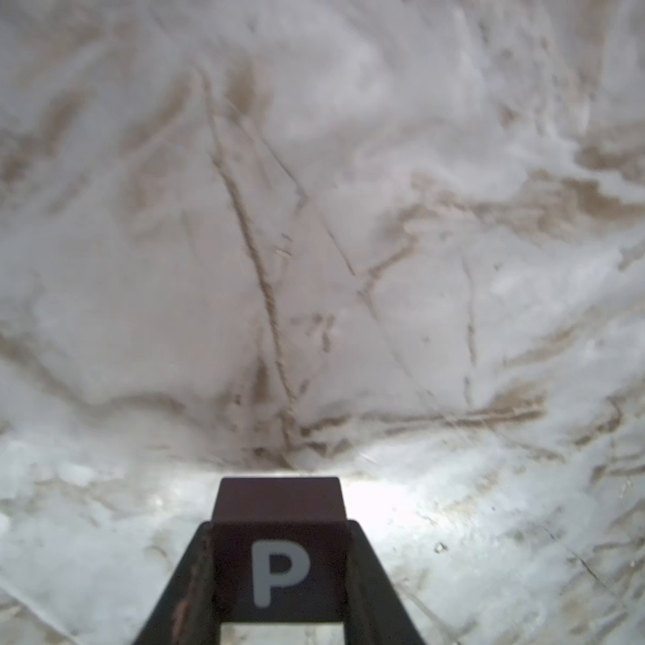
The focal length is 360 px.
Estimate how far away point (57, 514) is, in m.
0.119
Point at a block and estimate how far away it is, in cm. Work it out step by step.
Position in the image: (278, 518)
Edge pixels: (213, 550), (346, 550)
Apparent size = 346 - 213 = 133 px
True size ≈ 3.0 cm
Distance = focal length × true size / apparent size = 360 × 3.0 / 133 = 8.1 cm
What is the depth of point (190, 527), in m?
0.120
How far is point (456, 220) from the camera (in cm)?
10.6
